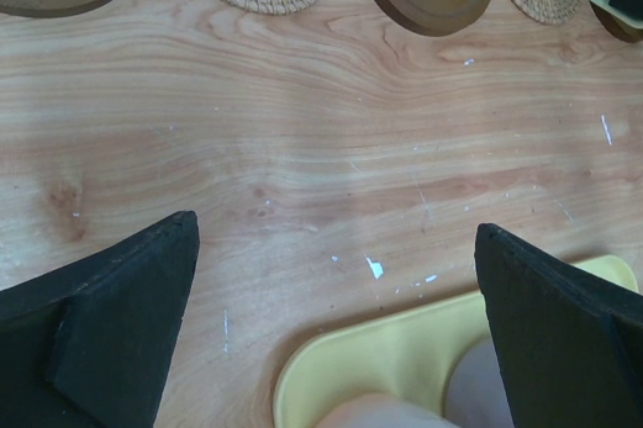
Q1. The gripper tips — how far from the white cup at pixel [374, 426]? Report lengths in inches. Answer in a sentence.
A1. The gap from the gripper tips to the white cup at pixel [374, 426] is around 5.2 in.

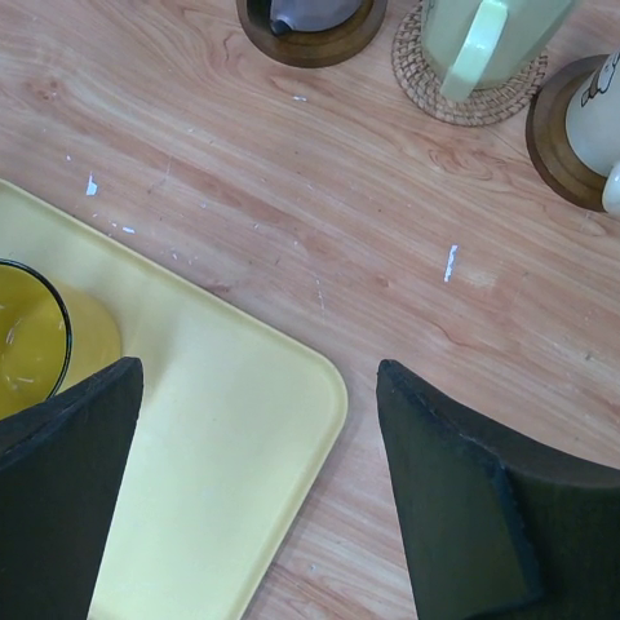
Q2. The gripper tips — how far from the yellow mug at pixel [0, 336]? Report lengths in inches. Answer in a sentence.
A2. The gap from the gripper tips to the yellow mug at pixel [0, 336] is around 9.3 in.

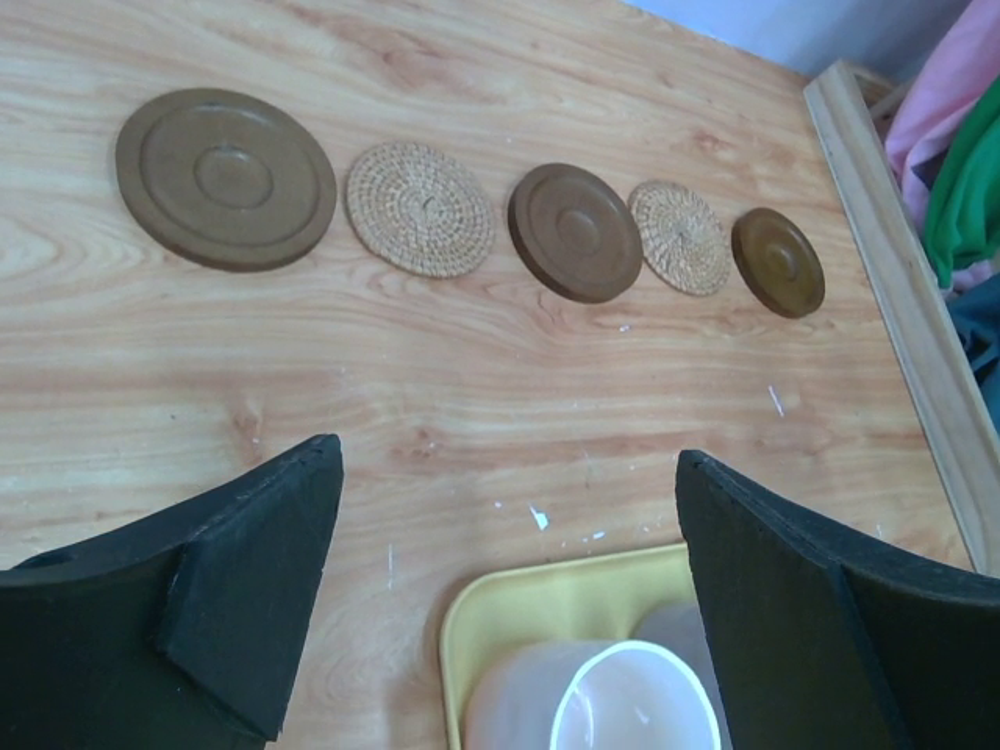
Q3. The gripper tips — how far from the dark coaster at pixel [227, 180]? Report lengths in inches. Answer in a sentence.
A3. The gap from the gripper tips to the dark coaster at pixel [227, 180] is around 10.5 in.

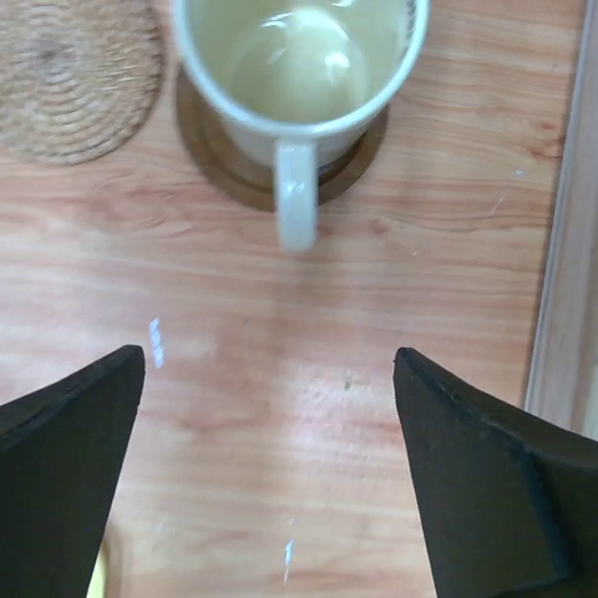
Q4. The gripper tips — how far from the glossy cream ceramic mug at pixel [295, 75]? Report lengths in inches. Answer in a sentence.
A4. The gap from the gripper tips to the glossy cream ceramic mug at pixel [295, 75] is around 6.7 in.

